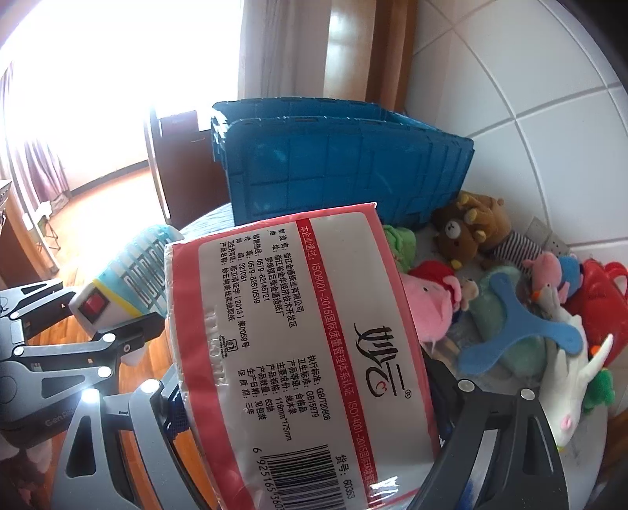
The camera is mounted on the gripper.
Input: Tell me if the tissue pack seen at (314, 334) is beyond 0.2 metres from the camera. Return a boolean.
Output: False
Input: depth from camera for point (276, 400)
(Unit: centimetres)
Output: 6.6 centimetres
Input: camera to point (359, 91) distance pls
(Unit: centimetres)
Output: 76.5 centimetres
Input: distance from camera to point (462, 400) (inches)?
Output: 2.5 inches
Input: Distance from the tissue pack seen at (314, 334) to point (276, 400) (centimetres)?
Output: 2.5 centimetres
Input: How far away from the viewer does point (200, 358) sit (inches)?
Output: 2.7 inches
